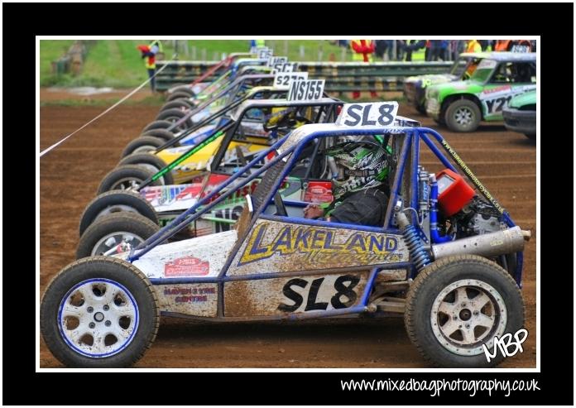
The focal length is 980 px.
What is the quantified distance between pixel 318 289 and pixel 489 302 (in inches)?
42.5

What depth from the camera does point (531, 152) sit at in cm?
1593

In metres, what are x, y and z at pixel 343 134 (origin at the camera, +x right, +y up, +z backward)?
(0.36, 0.45, -6.34)

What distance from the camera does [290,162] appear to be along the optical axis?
6.27 meters

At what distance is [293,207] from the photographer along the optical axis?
7.44 metres

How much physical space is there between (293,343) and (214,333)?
2.01 ft

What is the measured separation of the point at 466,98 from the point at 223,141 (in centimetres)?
1052

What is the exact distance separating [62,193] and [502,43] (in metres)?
13.3

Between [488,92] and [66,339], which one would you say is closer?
[66,339]

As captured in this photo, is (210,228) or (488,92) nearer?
(210,228)

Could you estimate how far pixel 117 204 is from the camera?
28.4ft

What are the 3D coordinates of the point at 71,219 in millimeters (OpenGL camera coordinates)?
(-2543, -185, -11539)

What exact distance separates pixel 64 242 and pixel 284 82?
9.85 feet

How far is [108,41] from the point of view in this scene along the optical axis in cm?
4209

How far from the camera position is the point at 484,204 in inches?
263

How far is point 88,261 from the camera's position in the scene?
6012 millimetres

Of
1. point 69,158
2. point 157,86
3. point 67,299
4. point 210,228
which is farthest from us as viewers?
point 157,86

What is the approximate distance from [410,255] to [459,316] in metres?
0.52

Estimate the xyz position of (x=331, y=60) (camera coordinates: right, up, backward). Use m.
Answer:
(1.26, 4.16, -28.52)

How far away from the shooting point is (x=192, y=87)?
19422mm

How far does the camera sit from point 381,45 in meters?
26.8

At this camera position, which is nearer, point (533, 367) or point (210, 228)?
point (533, 367)

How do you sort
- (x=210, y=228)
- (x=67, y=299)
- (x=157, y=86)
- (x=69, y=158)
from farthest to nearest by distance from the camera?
(x=157, y=86) → (x=69, y=158) → (x=210, y=228) → (x=67, y=299)
